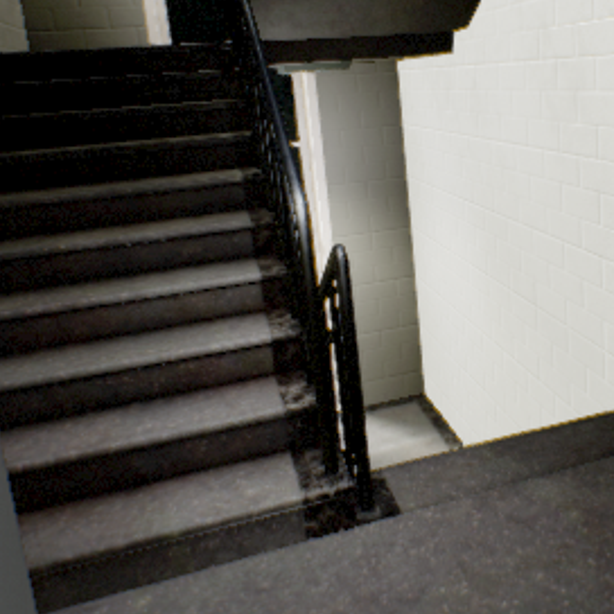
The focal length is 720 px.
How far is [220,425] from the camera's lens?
2.69 metres

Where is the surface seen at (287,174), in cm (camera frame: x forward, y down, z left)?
(241, -44, 5)

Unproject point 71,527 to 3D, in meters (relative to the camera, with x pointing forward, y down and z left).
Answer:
(2.57, 0.66, 0.69)

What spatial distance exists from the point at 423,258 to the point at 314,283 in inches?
178

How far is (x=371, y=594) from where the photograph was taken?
225 cm

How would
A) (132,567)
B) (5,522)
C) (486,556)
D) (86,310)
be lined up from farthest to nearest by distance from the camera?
(86,310)
(132,567)
(486,556)
(5,522)

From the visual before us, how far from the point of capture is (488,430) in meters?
5.67

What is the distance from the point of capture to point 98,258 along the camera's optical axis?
3397 mm

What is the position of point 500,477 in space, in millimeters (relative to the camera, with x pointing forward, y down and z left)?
(2684, 624, -730)

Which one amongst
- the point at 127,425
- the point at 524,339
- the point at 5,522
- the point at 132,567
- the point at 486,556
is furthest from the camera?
the point at 524,339

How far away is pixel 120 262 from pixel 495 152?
245 centimetres

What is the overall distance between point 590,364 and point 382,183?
11.5 feet

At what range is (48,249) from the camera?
333cm

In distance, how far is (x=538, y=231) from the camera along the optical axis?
13.5 feet

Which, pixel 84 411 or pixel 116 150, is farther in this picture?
pixel 116 150

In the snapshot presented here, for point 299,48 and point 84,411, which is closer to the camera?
point 84,411

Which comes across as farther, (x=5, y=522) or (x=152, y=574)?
(x=152, y=574)

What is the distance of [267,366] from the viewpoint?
301cm

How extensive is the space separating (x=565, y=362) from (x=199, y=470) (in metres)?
2.27

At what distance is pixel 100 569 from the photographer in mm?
2476

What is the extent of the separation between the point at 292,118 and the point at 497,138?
271cm

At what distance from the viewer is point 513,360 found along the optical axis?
4879mm

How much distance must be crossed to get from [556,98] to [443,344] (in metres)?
3.29
